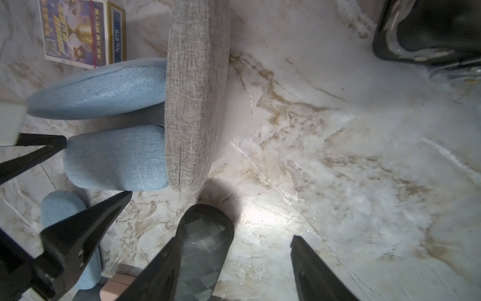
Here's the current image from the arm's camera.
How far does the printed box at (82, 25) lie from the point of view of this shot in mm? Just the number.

165

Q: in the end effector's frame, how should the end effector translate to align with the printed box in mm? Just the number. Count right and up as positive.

[-153, 115]

